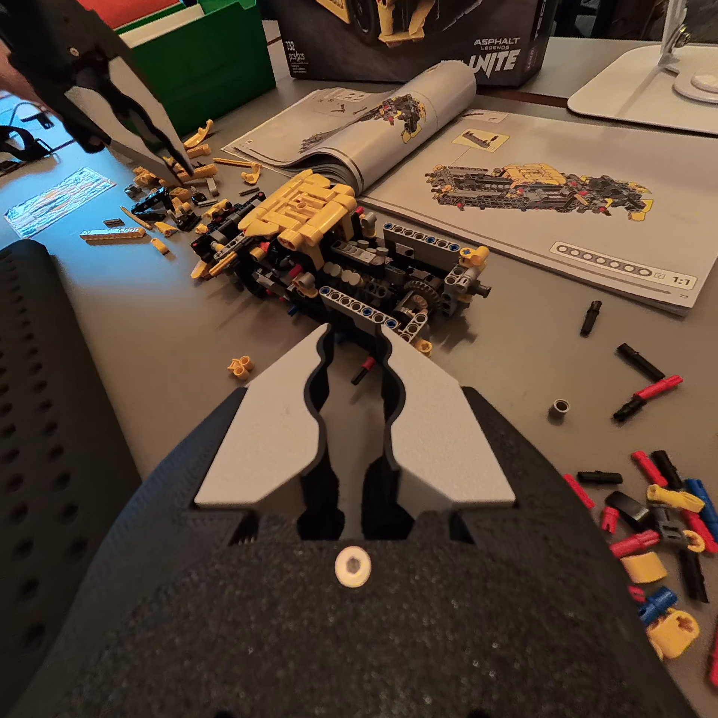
(1) Compute the depth of pixel 404,458 in camera coordinates. Give it in centimetres.
Solution: ~7.2 cm
(2) Estimate how far from the lens pixel 27,173 is. Give it in centimetres.
Solution: ~51.2 cm
(3) Tell me the distance from the viewpoint to pixel 253,282. Give it in centimetres.
Solution: ~24.2 cm
(4) Who's farther from the camera here, pixel 307,560 or pixel 549,271?
Solution: pixel 549,271
(5) Checking: how far is pixel 356,669 from my camera right now in centimetres?
Solution: ~4.0 cm
(6) Depth estimate for pixel 98,661, please. Give it in centimetres.
Solution: ~4.0 cm
(7) If I drew a straight line from pixel 307,560 to pixel 27,173, how long would it be in centimetres?
Solution: ~80.2 cm
(8) Roughly how far is pixel 356,669 from pixel 253,282 in the actual scene in centimetres?
Solution: ~24.1 cm
